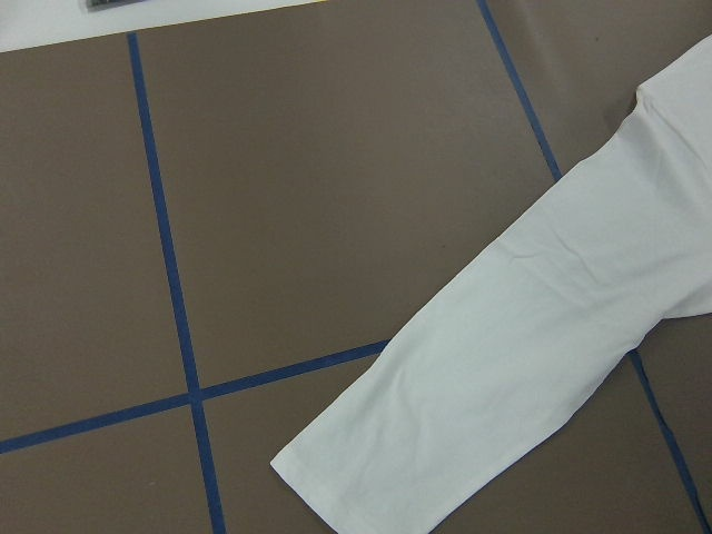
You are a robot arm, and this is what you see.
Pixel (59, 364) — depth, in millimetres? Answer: Around 447 mm.
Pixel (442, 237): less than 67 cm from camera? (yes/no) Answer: Yes.
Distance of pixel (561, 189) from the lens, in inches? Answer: Around 21.2 in.
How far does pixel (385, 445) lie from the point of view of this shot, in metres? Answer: Around 0.446 m.
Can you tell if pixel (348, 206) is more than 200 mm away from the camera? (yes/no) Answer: Yes.
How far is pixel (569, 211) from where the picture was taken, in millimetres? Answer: Around 531 mm.
